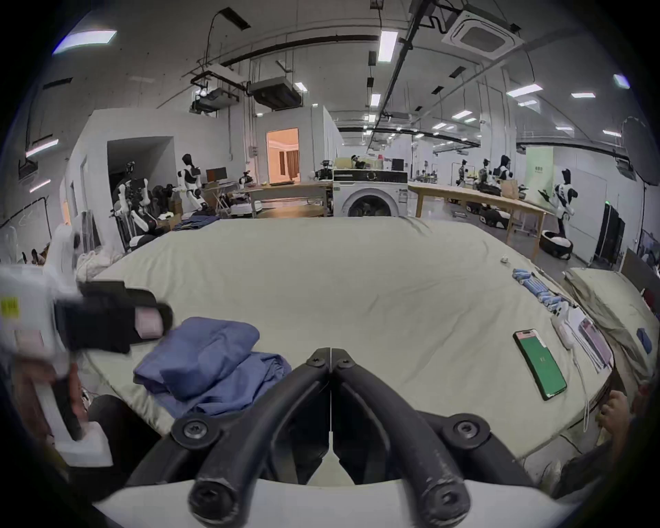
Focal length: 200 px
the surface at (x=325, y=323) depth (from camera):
0.347 m
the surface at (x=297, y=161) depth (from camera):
6.121 m
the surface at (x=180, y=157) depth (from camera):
3.506 m
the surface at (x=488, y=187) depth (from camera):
1.603 m
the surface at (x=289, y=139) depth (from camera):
5.627 m
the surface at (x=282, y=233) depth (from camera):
0.855 m
